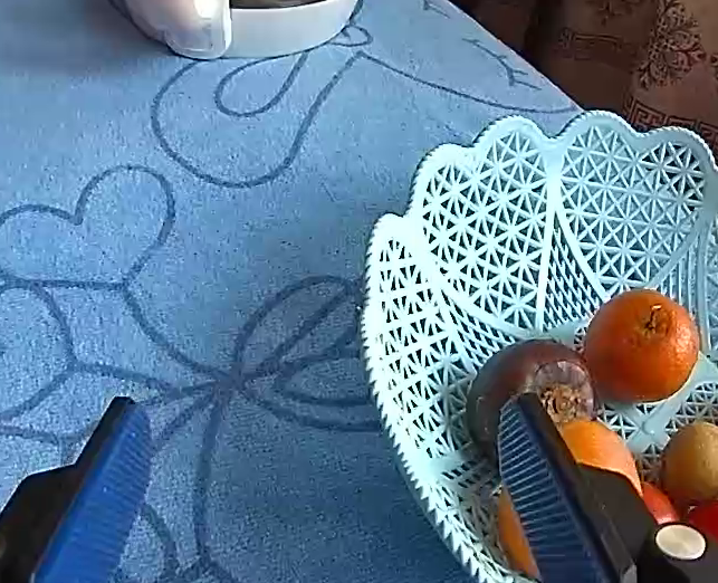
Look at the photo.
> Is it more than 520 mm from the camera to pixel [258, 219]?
no
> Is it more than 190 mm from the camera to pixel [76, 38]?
yes
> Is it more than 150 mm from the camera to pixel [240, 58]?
yes
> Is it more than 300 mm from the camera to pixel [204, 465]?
no
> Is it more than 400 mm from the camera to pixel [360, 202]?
no
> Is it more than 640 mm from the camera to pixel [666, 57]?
yes
